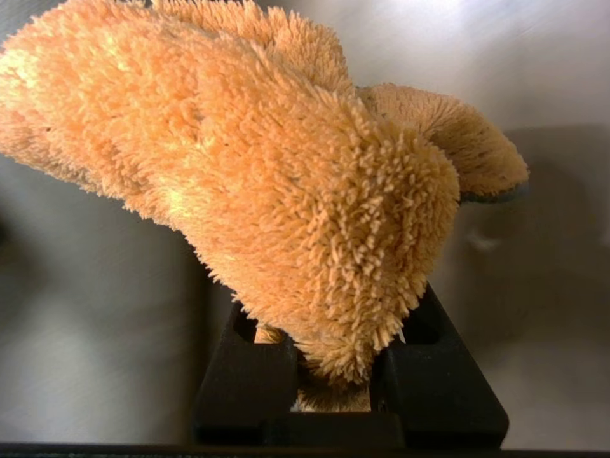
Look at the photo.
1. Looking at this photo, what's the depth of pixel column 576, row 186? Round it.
Approx. 0.16 meters
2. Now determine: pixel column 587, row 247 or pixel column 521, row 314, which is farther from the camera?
Pixel column 521, row 314
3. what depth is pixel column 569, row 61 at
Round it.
Approx. 0.15 meters
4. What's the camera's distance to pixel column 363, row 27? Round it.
Approx. 0.19 meters
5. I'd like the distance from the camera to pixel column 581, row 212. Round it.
Approx. 0.16 meters
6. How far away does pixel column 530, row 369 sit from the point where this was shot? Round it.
Approx. 0.20 meters
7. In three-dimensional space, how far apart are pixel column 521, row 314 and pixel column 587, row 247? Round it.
Approx. 0.04 meters
